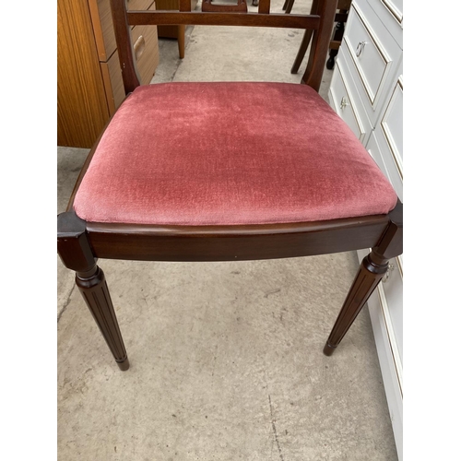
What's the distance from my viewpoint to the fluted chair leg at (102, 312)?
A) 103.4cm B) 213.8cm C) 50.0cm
A) 103.4cm
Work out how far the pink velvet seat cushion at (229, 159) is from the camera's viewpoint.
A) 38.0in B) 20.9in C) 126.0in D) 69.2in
A) 38.0in
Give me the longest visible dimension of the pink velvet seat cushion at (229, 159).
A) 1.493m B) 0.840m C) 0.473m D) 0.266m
C) 0.473m
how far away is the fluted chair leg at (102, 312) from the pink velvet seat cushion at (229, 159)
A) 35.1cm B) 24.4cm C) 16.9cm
A) 35.1cm
